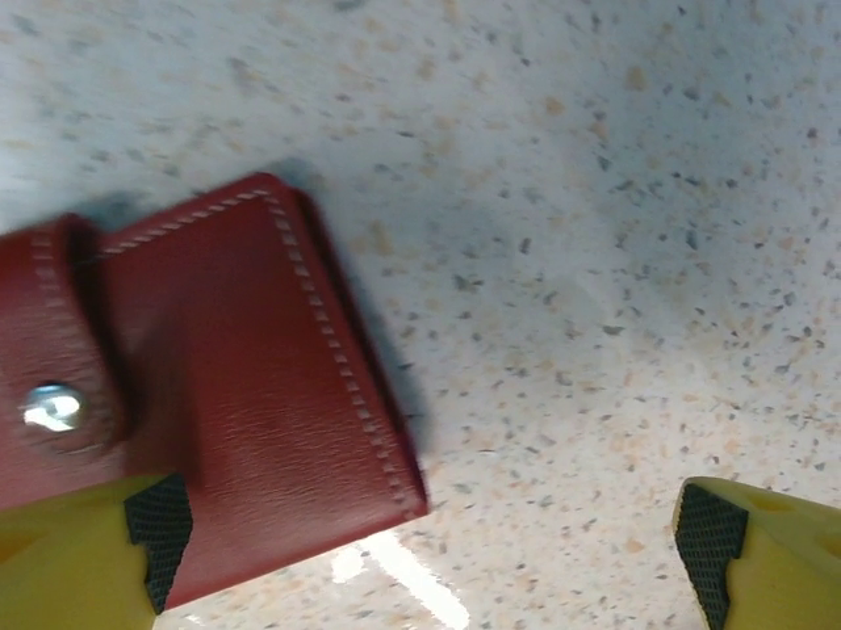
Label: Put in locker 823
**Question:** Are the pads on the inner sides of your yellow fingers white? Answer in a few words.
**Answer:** No, they're black.

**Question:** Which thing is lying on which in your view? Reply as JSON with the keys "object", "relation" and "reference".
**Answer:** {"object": "wallet-like item", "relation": "on", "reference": "speckled surface"}

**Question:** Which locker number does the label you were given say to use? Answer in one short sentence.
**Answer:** The label says to use locker 823.

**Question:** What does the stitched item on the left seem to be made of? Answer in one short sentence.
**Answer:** It seems to be made of leather.

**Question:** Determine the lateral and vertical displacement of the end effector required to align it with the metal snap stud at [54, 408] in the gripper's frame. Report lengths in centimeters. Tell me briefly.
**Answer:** Slide 6.9 centimetres left and 1.5 centimetres up.

